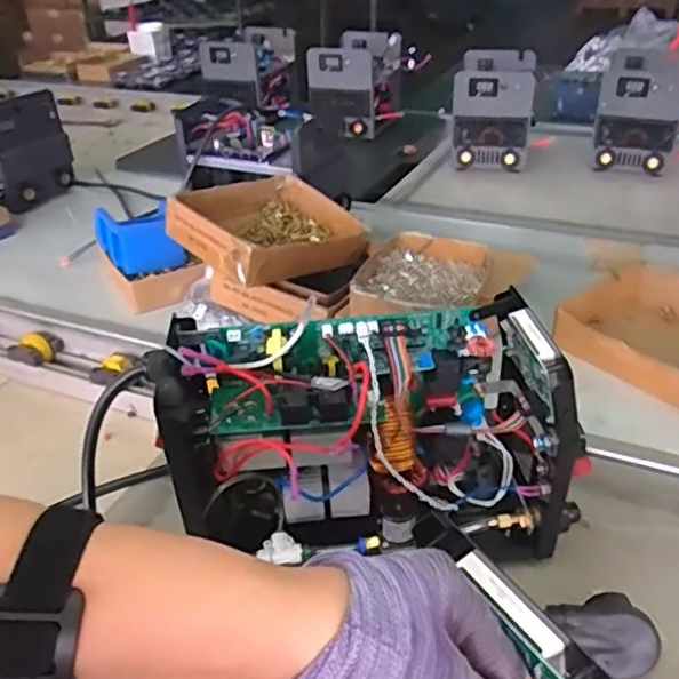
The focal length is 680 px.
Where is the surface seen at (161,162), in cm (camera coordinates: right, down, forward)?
(-38.8, -38.6, 149.1)

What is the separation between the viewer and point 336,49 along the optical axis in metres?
1.449

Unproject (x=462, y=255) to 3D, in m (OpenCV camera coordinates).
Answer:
(0.162, -0.111, 0.900)

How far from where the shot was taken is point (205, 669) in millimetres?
247

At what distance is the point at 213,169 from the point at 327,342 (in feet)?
2.239

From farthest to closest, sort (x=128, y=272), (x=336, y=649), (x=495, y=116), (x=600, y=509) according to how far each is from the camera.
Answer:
(x=495, y=116) → (x=128, y=272) → (x=600, y=509) → (x=336, y=649)

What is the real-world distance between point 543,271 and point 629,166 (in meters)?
0.444

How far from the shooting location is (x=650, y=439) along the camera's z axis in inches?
27.50

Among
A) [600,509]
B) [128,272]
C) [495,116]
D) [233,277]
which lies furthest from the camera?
[495,116]

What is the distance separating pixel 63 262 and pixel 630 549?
35.92 inches

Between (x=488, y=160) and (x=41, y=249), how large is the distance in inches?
34.05

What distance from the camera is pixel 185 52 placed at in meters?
2.514

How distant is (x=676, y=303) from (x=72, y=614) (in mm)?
822

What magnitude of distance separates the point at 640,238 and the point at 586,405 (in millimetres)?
468

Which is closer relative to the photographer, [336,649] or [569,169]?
[336,649]

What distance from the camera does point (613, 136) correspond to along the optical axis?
132.6 cm

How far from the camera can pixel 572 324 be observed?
0.801 metres

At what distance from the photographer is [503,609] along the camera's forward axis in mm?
314

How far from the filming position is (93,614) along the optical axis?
240 mm

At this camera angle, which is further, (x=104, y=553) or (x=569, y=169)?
(x=569, y=169)

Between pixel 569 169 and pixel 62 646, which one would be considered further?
pixel 569 169

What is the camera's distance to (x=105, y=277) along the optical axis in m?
1.068

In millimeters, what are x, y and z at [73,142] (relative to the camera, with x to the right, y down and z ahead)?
(-782, -580, 2007)
